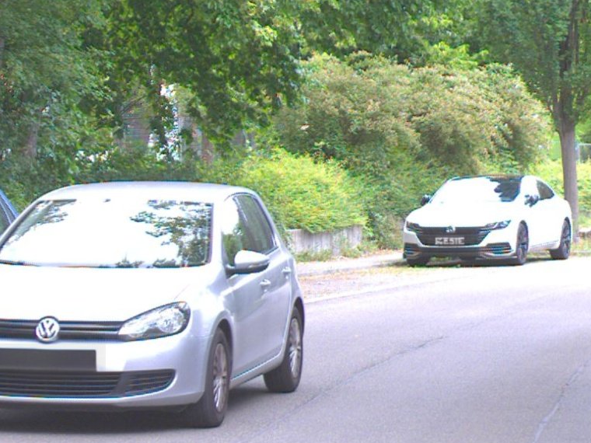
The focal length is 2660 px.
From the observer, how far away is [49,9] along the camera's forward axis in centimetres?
3111

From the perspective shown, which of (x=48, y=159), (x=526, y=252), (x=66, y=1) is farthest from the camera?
(x=526, y=252)

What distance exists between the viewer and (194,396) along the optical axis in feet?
52.5

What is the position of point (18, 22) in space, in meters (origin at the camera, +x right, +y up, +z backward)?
(-3.22, 2.31, -30.98)

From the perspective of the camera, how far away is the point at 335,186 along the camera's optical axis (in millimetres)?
43498

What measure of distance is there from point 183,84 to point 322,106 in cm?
226

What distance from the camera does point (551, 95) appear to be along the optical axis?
54.8m

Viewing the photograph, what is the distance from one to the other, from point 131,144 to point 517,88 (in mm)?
14669

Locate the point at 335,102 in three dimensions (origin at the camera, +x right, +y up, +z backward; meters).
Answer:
(0.72, 2.12, -48.10)

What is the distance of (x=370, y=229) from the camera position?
4381cm

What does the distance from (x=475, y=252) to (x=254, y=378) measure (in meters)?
24.5

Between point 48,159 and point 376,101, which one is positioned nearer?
point 48,159

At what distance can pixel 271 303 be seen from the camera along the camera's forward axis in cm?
1707

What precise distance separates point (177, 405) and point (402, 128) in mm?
32550

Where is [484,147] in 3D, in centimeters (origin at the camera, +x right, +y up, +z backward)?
(365, 143, -5158)

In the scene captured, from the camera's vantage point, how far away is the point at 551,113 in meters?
54.5

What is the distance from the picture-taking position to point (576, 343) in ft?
80.0

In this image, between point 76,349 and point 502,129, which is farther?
point 502,129

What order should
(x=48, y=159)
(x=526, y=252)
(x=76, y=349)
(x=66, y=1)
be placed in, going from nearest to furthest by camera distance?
1. (x=76, y=349)
2. (x=66, y=1)
3. (x=48, y=159)
4. (x=526, y=252)

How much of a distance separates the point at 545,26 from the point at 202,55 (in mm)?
9189

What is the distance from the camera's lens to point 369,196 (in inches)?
1754

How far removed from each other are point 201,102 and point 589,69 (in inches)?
313

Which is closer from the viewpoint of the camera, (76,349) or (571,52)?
(76,349)
